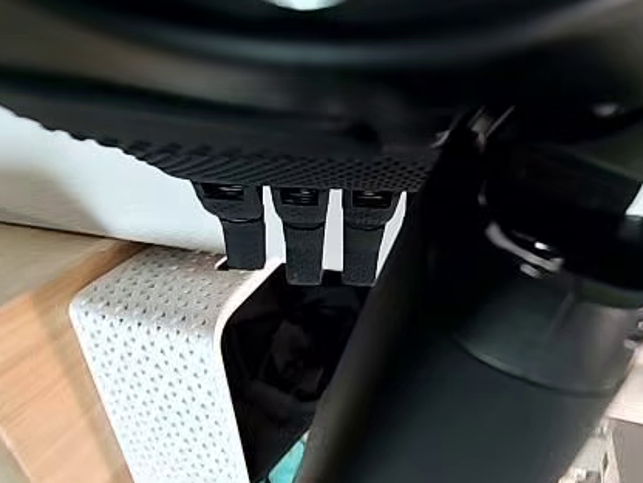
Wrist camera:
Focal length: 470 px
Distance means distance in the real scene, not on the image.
Please compute the straight-line distance between point (524, 277) and point (82, 126).
=> It comes to 6.3 cm.
How far away from the viewer does point (82, 126) sit?
=> It's about 6.9 cm away.
Point (217, 194) is it farther from camera than point (611, 378)?
=> yes
Give me the range from the camera to point (524, 277).
=> Approximately 5.5 cm.
what depth is point (221, 480) at
=> Point (221, 480) sits about 34.6 cm away.
Tell me whether point (91, 480) is closer to the camera than point (523, 387).
=> no
How much distance lies between point (523, 387) and point (91, 480), point to point?
=> Close to 42.6 cm.
